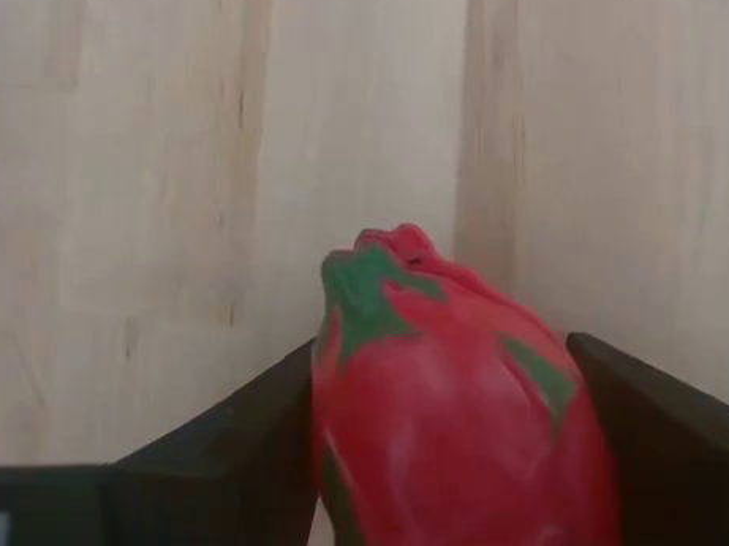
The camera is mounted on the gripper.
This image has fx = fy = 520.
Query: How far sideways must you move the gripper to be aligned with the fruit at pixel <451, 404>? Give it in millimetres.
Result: 4 left
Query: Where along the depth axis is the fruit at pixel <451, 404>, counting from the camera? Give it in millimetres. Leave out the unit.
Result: 75
